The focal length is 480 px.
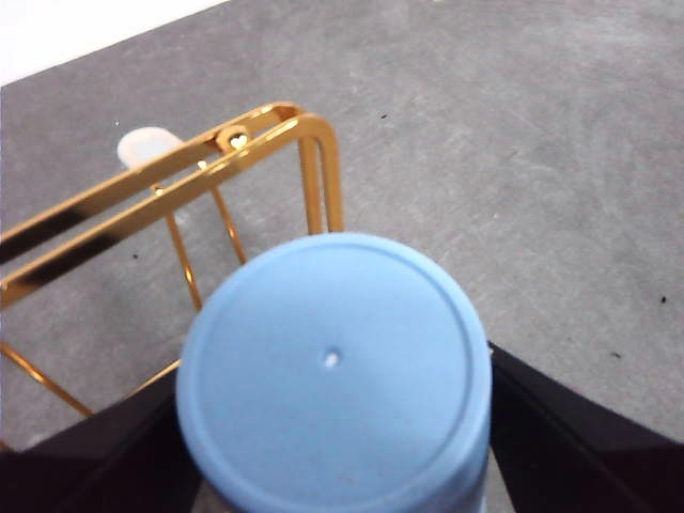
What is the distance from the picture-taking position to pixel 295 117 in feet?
0.431

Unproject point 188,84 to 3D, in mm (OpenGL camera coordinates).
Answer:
(-150, 160, -454)

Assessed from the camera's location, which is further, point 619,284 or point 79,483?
point 619,284

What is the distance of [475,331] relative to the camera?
0.088 m

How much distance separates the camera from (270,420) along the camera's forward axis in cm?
8.0

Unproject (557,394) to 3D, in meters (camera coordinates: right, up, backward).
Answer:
(0.041, -0.027, -0.097)

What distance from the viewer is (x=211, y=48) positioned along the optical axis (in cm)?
49.4

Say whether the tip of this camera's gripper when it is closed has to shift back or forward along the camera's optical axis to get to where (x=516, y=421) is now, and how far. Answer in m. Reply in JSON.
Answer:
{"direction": "back", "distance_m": 0.030}

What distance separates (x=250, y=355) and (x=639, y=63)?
49.9cm

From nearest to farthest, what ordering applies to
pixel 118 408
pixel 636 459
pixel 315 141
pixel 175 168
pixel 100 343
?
pixel 636 459, pixel 118 408, pixel 175 168, pixel 315 141, pixel 100 343

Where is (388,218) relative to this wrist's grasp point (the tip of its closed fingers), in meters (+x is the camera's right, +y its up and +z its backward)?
(0.027, 0.054, -0.207)

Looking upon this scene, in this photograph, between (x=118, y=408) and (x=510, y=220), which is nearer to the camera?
(x=118, y=408)

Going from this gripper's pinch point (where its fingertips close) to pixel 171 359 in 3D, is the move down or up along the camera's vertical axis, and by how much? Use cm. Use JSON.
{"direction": "down", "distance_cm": 3.2}

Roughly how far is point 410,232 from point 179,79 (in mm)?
284

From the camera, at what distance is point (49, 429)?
0.843ft

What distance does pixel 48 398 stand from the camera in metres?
0.268

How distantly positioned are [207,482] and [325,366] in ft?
0.085

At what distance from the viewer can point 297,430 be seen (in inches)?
3.09

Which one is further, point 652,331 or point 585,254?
point 585,254

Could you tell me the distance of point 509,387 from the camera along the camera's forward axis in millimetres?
105

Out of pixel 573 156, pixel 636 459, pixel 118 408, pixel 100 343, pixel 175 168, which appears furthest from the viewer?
pixel 573 156

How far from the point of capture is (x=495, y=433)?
0.374 feet

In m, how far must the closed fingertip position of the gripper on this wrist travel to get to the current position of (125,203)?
0.079

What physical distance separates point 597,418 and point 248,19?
54.9cm

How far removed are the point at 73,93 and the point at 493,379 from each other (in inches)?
18.98

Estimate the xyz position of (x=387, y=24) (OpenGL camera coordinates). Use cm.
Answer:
(3.9, 24.5, -51.3)

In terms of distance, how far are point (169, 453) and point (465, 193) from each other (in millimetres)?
295
